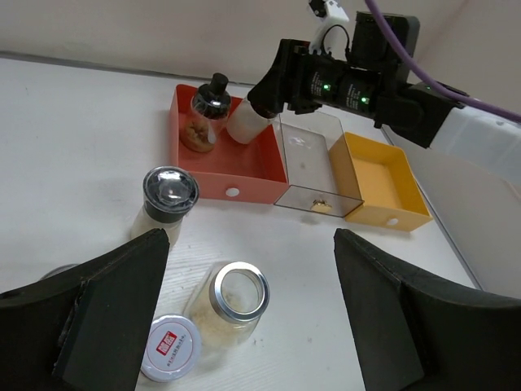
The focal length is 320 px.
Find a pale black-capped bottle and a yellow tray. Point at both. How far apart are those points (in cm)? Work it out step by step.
Pale black-capped bottle: at (242, 124), depth ≈ 55.0 cm
Yellow tray: at (378, 174), depth ≈ 76.2 cm
Gap in the image plane ≈ 32.1 cm
Depth gap = 76.2 − 55.0 = 21.2 cm
Distance = √(gap in the image plane² + depth gap²) = √(32.1² + 21.2²) = 38.5 cm
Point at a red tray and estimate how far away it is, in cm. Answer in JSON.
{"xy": [245, 167], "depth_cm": 58.9}
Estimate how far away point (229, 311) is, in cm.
33.3
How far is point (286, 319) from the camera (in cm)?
46.7
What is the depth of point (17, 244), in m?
0.369
